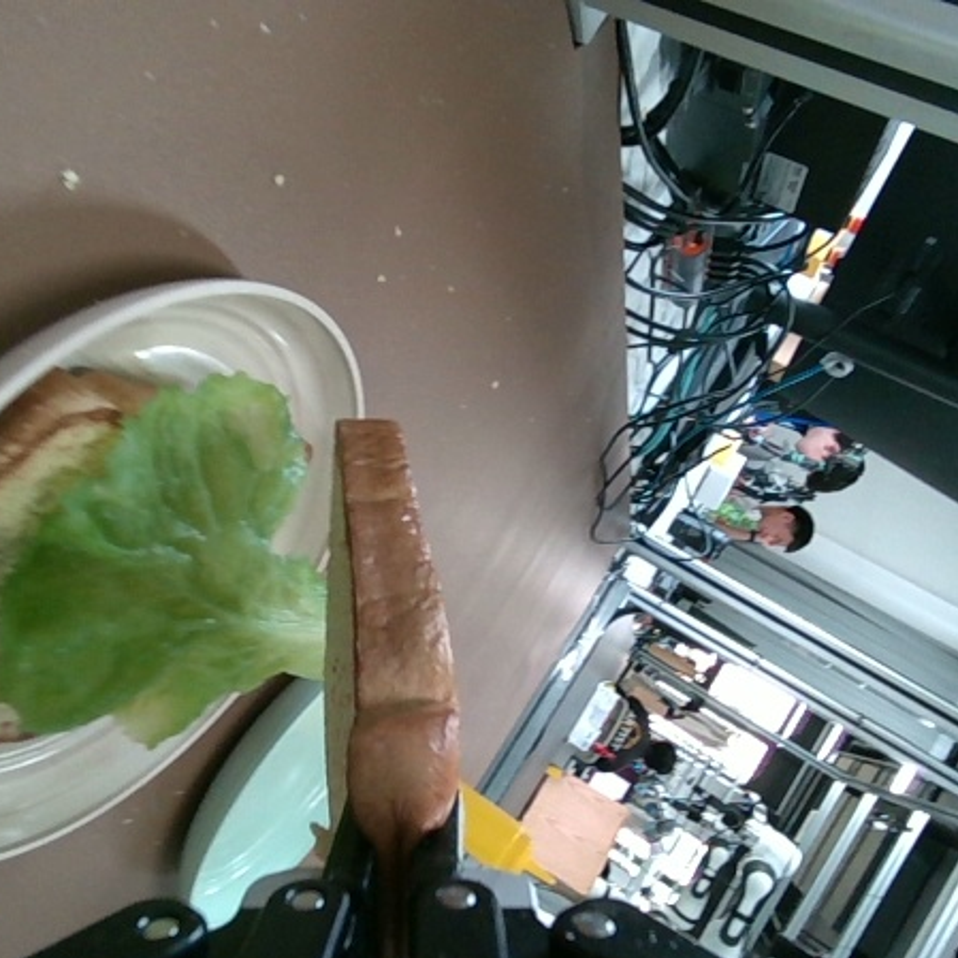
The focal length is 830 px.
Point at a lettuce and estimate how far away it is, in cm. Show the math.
Location: (150, 598)
Endpoints: (2, 587), (270, 548)
Span in pixels = √((270 - 2)² + (587 - 548)²) = 271 px
Actual span ≈ 7.6 cm
Distance = focal length × actual span / span in pixels = 830 × 7.6 / 271 = 23.3 cm
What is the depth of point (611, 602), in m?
2.059
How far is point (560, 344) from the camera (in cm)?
57.3
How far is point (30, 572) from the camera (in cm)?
20.6
